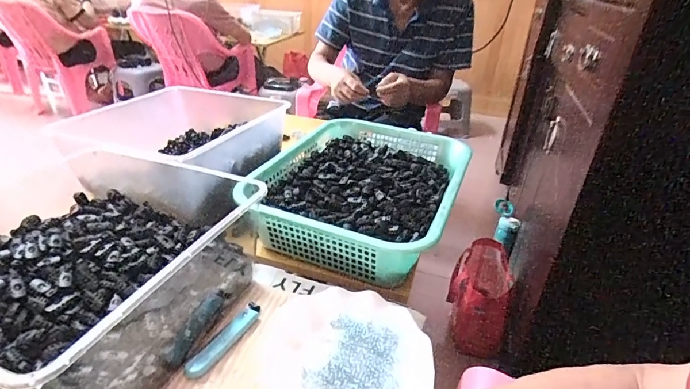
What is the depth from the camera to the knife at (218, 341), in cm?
45.0
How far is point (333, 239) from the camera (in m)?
0.628
